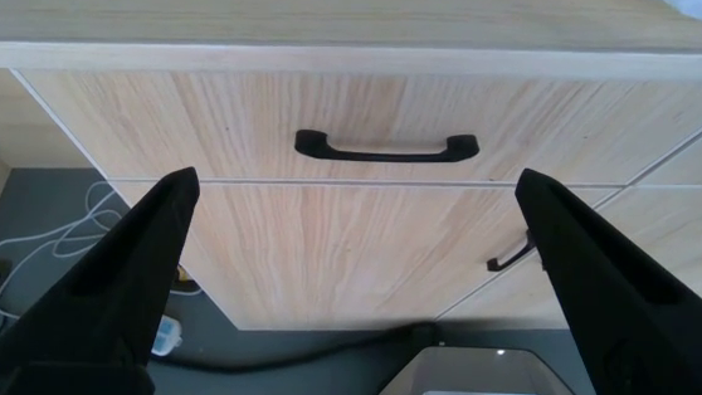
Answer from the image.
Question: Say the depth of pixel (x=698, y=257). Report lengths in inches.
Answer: 21.8 inches

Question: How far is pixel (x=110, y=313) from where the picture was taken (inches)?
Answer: 2.9 inches

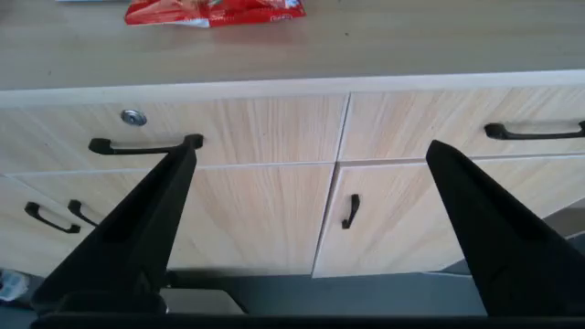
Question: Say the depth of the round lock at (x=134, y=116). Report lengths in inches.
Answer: 11.7 inches

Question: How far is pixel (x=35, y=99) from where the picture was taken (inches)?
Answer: 10.6 inches

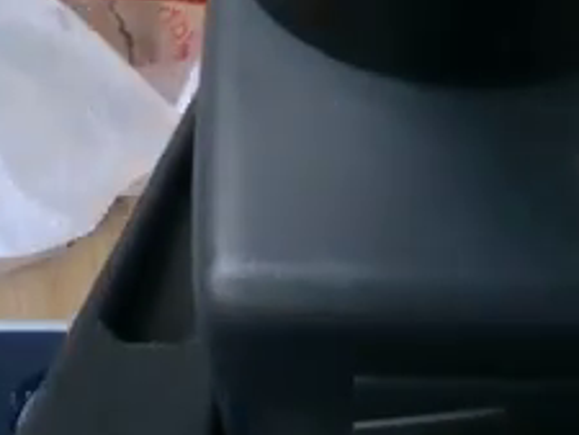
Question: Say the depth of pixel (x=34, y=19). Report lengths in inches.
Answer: 5.5 inches

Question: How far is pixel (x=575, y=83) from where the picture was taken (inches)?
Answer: 2.6 inches

